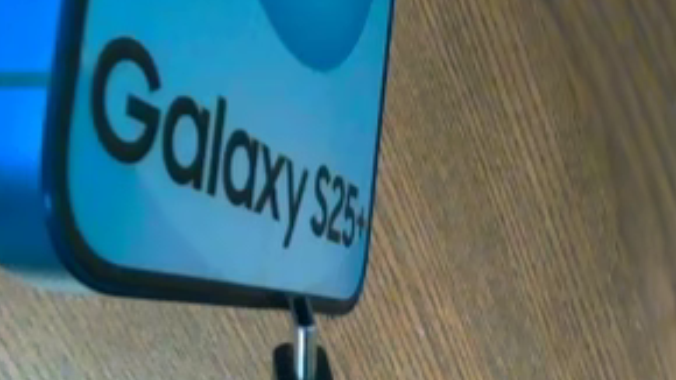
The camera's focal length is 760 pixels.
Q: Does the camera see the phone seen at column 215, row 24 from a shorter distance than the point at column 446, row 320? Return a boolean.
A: True
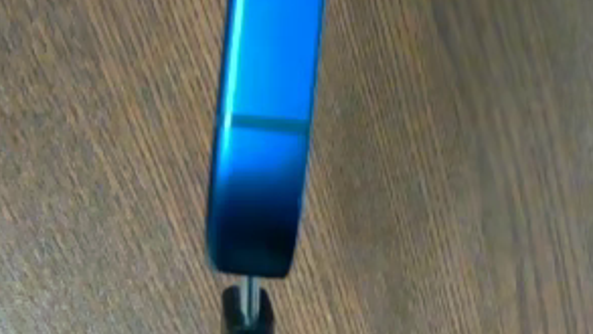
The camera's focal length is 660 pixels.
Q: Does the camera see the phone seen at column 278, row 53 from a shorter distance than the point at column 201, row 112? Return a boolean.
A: True
